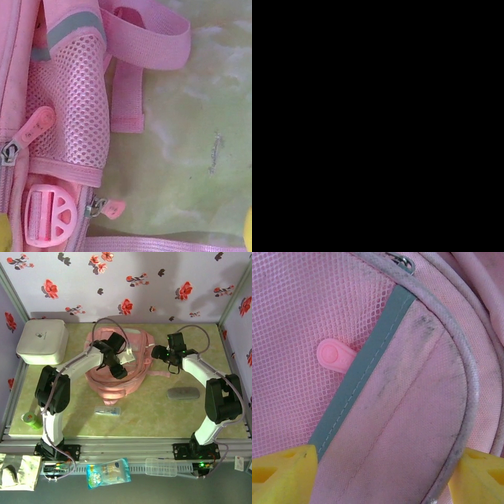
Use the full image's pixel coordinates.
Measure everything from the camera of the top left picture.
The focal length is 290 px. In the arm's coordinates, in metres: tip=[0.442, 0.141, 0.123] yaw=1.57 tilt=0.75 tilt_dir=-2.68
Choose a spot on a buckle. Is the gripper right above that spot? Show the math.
Buckle: at (46, 214)
Going straight down, the gripper lands at: (189, 197)
Offset right in the image ≈ -0.070 m
Offset up in the image ≈ -0.005 m
Image right, in the arm's axes = (cos(yaw), sin(yaw)) = (cos(1.57), sin(1.57)) = (0.001, 1.000)
Image up, in the arm's axes = (-sin(yaw), cos(yaw)) = (-1.000, 0.001)
Move = offset right · image right + offset up · image up = -0.070 · (0.001, 1.000) + (-0.005) · (-1.000, 0.001) = (0.005, -0.070) m
New position = tip + move = (0.442, 0.141) + (0.005, -0.070) = (0.447, 0.071) m
Length of the move = √(0.005² + (-0.070)²) = 0.070 m
Lined up (within 0.02 m)? 0.070 ≥ 0.02, so no
